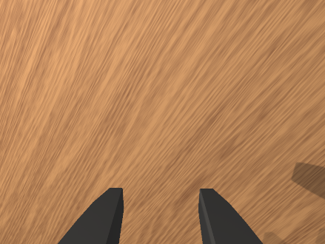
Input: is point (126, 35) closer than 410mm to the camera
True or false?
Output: True
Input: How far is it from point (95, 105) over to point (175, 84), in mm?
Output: Just about 83mm.
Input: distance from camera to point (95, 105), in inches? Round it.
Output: Point (95, 105) sits about 10in away.
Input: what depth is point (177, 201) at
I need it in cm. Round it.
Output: I'd estimate 27cm.
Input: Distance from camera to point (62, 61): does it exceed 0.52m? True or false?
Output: False
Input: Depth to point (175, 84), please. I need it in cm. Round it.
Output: It's 23cm away.
